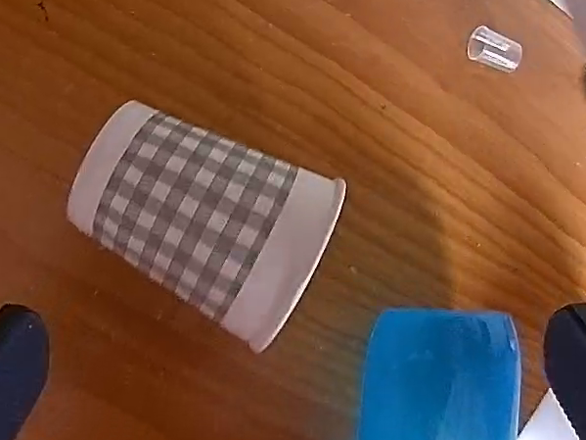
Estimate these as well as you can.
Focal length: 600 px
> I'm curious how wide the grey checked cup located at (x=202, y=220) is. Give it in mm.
Approximately 57 millimeters.
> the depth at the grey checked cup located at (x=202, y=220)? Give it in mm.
Approximately 194 millimeters.
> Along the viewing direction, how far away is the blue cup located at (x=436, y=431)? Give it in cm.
Its depth is about 20.7 centimeters.
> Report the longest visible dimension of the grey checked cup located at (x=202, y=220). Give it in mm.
Roughly 87 millimeters.
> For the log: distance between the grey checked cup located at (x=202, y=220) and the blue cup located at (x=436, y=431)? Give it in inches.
~4.8 inches
